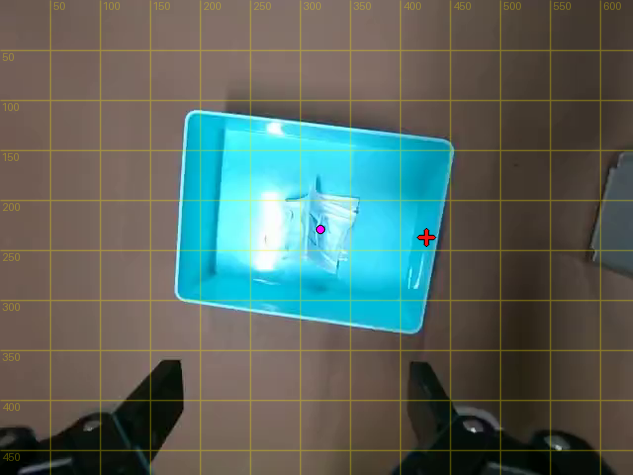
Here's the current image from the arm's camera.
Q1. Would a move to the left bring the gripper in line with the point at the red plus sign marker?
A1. no

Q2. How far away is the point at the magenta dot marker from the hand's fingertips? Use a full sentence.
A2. The straight-line distance between the gripper tips and the point at the magenta dot marker is 16 in.

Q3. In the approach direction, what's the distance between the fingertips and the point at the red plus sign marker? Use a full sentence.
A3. The point at the red plus sign marker lies ahead of the gripper tips, along the gripper axis, by 14 in.

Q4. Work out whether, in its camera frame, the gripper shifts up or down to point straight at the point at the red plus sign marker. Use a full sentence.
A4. In the camera picture, the vertical way to aim at the point at the red plus sign marker is up.

